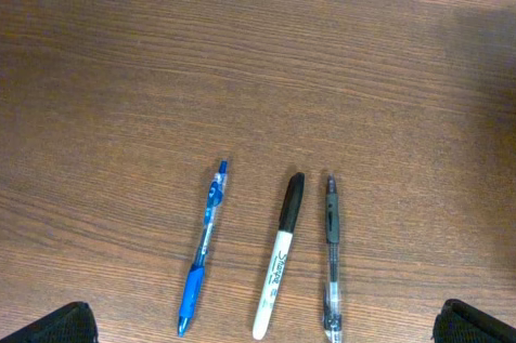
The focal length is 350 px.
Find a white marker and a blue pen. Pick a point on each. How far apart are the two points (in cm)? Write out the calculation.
White marker: at (295, 189), depth: about 28.8 cm
Blue pen: at (196, 275), depth: about 27.7 cm
Gap in the image plane: about 10.3 cm
Depth gap = 28.8 - 27.7 = 1.1 cm
Straight-line distance = sqrt(gap in the image plane^2 + depth gap^2) = sqrt(10.3^2 + 1.1^2) = 10.4 cm
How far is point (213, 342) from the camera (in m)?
0.279
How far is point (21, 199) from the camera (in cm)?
29.6
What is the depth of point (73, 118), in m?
0.307
